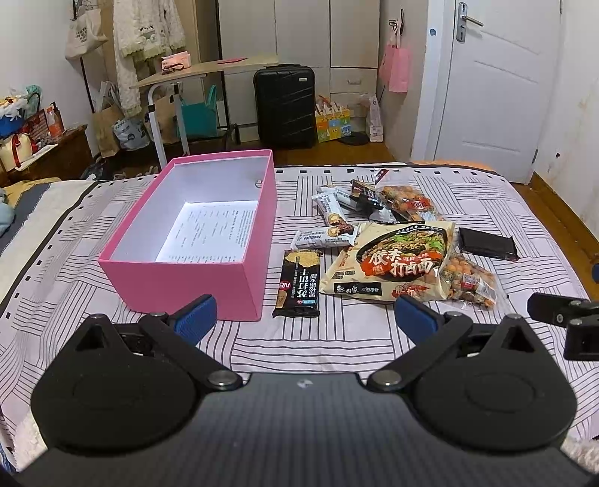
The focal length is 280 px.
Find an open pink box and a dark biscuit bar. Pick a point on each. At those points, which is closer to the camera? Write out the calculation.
Open pink box: pixel (180, 279), depth ~ 29.1 cm
Dark biscuit bar: pixel (300, 283), depth ~ 36.7 cm
Comparison: 29.1 < 36.7
Answer: open pink box
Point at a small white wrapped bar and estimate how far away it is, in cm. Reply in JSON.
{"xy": [322, 239], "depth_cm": 41.4}
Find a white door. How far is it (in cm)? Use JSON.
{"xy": [498, 86], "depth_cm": 109.6}
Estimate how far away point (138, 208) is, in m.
0.384
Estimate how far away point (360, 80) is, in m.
1.711
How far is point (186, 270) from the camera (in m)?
0.280
